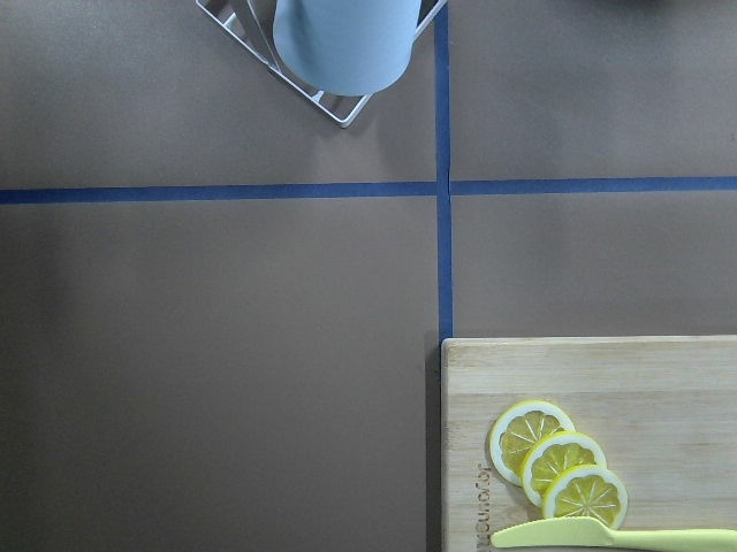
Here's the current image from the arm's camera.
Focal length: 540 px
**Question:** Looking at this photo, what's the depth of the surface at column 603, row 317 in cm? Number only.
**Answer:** 37.9

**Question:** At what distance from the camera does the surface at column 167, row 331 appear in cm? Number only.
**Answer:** 37.6

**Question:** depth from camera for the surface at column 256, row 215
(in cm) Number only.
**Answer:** 37.6

